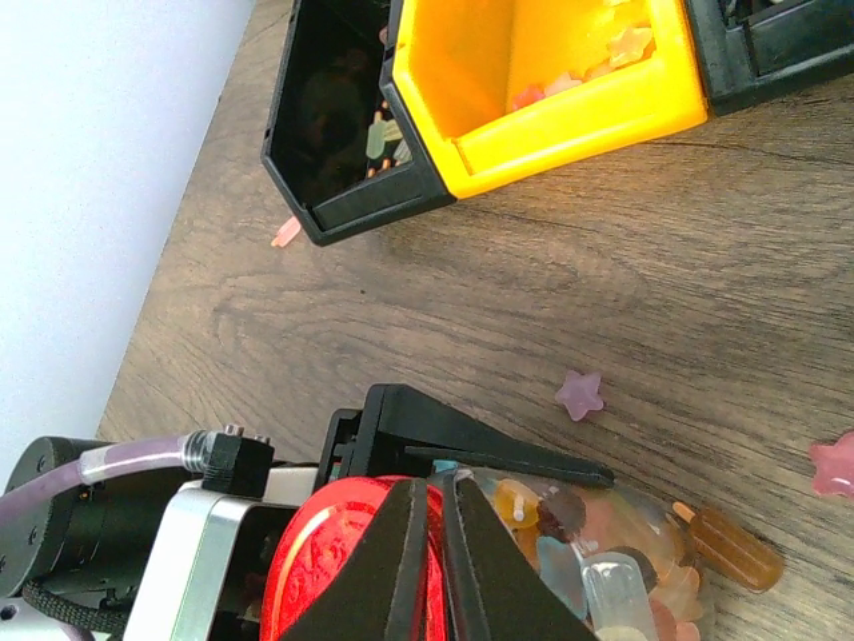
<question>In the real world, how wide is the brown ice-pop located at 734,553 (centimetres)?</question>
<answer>I'd estimate 1.7 centimetres.</answer>
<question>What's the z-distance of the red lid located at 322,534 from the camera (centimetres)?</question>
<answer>It's 11.5 centimetres away.</answer>
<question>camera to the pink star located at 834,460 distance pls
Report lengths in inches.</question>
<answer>I'd say 6.3 inches.</answer>
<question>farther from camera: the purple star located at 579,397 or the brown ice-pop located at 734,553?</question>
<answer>That's the purple star.</answer>
